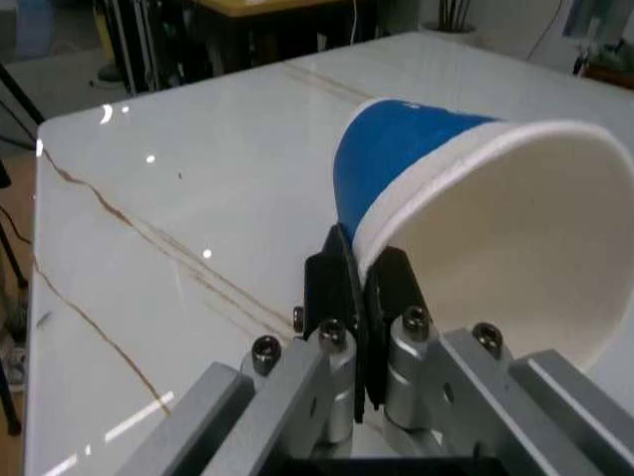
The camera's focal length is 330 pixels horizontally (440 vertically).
Prompt: Can you see whether the surface at (222,157) or the surface at (297,71) is farther from the camera?
Response: The surface at (297,71).

Prompt: Checking: how far is the surface at (485,104) from my camera right now? No need to be exact.
Response: 20 inches.

Prompt: I need to know which of the surface at (250,160) and the surface at (76,406) is farther from the camera.
Response: The surface at (250,160).

Prompt: How far back from the lens is the surface at (75,130)? No need to be exact.
Response: 18 inches.

Prompt: How far does the camera sit from the surface at (60,165)? No need to be exact.
Response: 16 inches.

Prompt: How far from the surface at (60,165) is the surface at (297,71)? No need to be exact.
Response: 16 inches.

Prompt: What is the Euclidean distance between the surface at (76,406) and the surface at (250,160)? No need to be exact.
Response: 10 inches.

